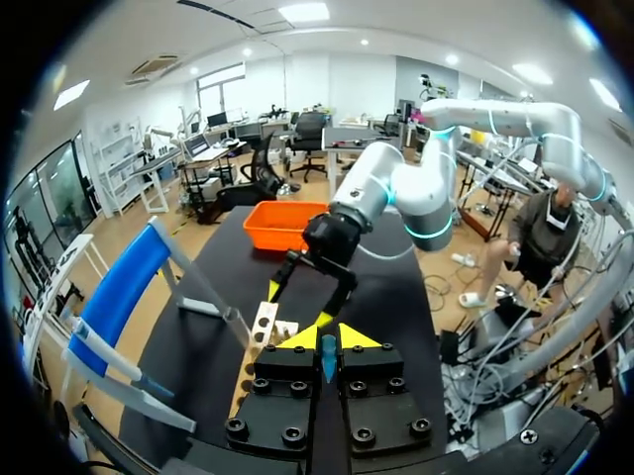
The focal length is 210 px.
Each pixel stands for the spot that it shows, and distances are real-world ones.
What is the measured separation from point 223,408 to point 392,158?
59.0 cm

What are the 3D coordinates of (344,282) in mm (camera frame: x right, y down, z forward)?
(26, 55, 332)

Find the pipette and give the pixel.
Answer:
(103, 352)

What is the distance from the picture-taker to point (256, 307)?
0.466 m

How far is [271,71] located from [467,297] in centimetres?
573.2

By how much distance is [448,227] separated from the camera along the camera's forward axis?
1.151 ft

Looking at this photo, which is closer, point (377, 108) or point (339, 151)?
point (339, 151)

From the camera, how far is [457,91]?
137.02 inches

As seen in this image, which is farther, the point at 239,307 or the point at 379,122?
the point at 379,122

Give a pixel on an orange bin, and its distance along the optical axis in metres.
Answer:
(286, 223), 0.695 metres

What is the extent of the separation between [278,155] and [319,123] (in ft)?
2.982

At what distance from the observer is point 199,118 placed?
2339 mm

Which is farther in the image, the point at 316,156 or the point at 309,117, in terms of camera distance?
the point at 316,156

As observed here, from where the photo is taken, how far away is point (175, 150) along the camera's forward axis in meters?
2.418

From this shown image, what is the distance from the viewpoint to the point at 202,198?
1.977 m

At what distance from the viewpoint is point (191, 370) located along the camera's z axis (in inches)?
12.72

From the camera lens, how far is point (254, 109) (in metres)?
4.282

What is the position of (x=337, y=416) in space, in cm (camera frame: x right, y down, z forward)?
(1.6, 29.7, 28.4)

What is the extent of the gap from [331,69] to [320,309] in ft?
17.074
